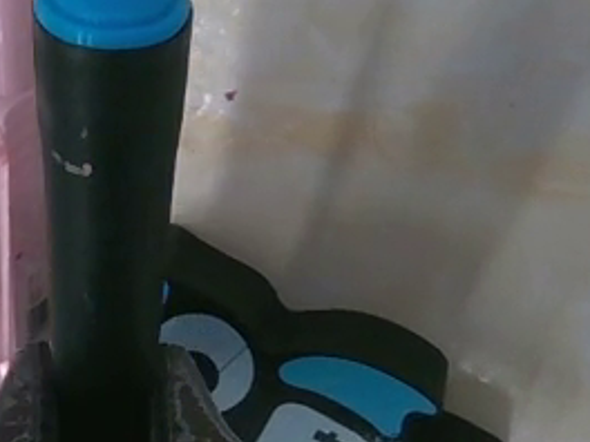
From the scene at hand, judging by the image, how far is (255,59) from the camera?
158 mm

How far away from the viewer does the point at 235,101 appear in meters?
0.160

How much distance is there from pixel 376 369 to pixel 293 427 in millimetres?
16

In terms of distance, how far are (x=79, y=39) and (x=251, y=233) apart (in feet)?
0.254

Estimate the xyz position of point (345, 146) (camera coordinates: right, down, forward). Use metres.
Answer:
(0.007, -0.012, 0.159)

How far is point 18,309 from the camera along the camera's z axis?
156mm

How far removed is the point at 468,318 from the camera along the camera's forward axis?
164mm

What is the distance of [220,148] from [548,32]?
5.4 centimetres

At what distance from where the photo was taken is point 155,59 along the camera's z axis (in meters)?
0.095

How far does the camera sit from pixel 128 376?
4.53 inches

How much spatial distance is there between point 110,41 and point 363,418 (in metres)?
0.081

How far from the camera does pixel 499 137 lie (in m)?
0.155

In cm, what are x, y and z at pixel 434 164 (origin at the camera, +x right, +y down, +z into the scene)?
(2.1, -0.9, 15.7)

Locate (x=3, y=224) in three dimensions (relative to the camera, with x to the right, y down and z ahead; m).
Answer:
(-0.047, 0.001, 0.150)

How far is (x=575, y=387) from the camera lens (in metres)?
0.164

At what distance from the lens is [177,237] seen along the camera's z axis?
163 millimetres
